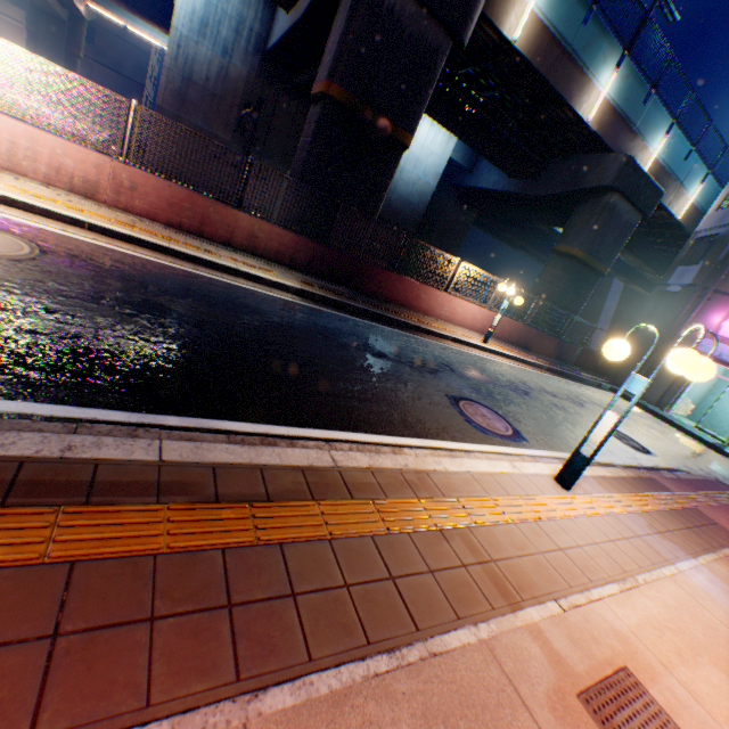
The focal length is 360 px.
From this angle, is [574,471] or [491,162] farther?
[491,162]

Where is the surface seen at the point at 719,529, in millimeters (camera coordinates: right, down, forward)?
(5677, 2634, 5832)

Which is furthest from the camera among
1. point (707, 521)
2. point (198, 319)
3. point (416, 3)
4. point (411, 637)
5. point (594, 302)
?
point (594, 302)

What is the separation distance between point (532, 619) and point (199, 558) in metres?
2.28

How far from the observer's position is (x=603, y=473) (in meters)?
5.94

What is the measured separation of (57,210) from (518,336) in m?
15.9

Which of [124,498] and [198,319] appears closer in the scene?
[124,498]

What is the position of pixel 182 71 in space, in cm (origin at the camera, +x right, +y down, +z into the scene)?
(-794, -1282, 1594)

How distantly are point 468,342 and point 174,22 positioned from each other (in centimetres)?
1786

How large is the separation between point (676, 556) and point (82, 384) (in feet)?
21.7

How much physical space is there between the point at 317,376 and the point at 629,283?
1709 inches

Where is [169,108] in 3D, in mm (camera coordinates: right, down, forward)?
(-8759, -11466, 16344)

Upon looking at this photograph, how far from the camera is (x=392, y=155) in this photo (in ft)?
39.2

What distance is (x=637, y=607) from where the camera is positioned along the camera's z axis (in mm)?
3168

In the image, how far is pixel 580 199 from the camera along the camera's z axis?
17953mm

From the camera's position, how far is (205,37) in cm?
1571

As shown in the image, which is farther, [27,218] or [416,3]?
[416,3]

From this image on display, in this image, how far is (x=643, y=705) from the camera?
2303 millimetres

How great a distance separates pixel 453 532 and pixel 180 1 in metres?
21.8

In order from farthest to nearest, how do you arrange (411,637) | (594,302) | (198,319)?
(594,302) > (198,319) > (411,637)

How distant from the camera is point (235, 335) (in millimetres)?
5387

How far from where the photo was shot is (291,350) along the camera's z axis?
576cm

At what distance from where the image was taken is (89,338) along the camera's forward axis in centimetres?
379
